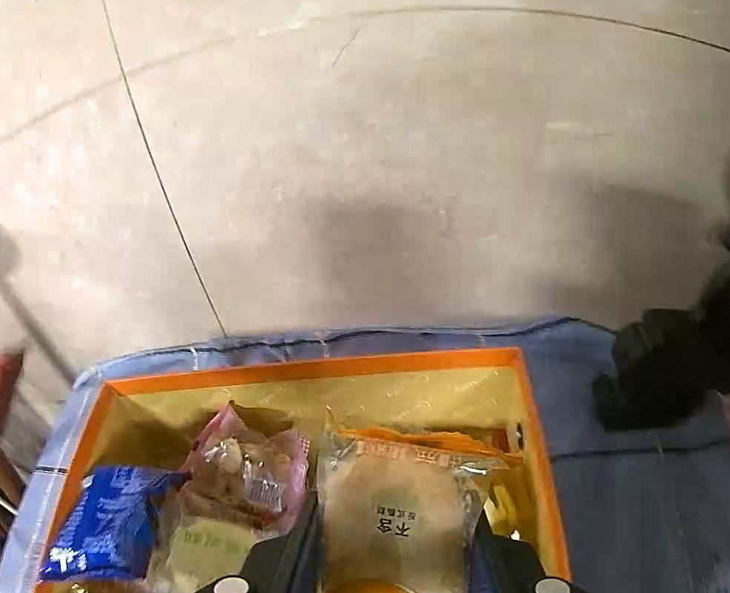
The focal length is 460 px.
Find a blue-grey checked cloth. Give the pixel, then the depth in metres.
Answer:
(636, 499), 0.318 metres

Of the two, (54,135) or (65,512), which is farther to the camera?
(54,135)

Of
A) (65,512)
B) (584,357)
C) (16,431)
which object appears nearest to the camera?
(65,512)

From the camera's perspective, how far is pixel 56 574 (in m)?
0.208

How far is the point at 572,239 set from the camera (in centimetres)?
36.1

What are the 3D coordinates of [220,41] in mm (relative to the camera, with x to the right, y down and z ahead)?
(-106, -194, 288)

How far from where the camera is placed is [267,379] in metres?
0.348

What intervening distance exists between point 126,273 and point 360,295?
0.800 feet

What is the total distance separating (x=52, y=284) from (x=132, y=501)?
0.326 m

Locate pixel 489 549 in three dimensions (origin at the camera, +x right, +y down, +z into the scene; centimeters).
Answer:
(2.7, 5.5, 8.6)

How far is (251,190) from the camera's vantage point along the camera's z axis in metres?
0.364

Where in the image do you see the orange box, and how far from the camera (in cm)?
[318, 369], 34.0 cm

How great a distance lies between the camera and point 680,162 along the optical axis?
0.975ft

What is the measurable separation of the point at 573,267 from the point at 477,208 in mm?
106

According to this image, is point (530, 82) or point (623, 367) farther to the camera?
point (623, 367)

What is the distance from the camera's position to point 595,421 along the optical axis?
384mm

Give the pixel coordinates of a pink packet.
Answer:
[244, 469]

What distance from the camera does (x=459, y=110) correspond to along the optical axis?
30.8 centimetres

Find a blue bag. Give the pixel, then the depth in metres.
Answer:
[111, 525], 0.235 metres

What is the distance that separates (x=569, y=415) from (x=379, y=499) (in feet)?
1.148

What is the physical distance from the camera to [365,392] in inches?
13.80
